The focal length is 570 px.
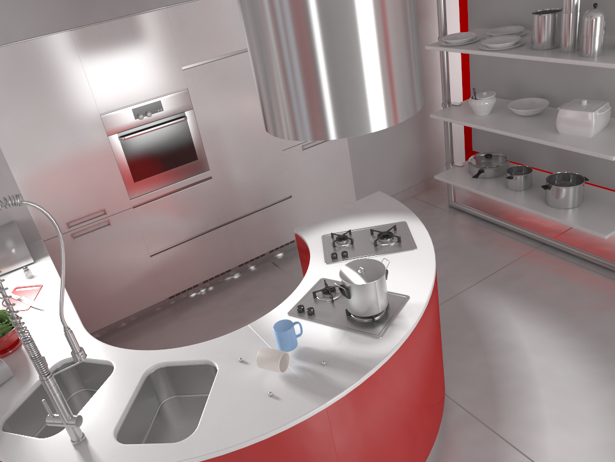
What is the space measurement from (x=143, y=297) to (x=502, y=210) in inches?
116

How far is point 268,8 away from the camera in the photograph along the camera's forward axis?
1870 mm

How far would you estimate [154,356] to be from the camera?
2.36 meters

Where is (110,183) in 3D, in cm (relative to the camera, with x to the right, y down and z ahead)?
(-130, -31, 373)

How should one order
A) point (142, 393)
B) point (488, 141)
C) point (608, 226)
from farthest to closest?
point (488, 141), point (608, 226), point (142, 393)

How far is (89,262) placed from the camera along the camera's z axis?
3.83 metres

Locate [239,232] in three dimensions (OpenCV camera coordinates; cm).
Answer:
(-53, 1, 438)

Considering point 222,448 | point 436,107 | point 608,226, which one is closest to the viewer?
point 222,448

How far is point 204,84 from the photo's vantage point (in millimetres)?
3856

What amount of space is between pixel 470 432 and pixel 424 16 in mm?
3316

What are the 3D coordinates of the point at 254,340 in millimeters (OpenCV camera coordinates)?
(-218, 451, 2343)

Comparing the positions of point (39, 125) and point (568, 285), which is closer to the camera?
point (39, 125)

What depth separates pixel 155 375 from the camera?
233cm

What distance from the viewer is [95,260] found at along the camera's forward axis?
385 centimetres

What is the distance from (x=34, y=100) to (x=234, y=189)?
4.80 ft

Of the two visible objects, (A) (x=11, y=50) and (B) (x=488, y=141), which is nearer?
(A) (x=11, y=50)

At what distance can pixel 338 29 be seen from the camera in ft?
6.04

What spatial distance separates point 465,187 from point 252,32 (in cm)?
271

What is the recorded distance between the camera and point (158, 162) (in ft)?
12.7

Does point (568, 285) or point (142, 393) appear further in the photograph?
point (568, 285)

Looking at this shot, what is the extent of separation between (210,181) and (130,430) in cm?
228

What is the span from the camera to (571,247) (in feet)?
13.0

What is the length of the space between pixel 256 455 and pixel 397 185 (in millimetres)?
3542
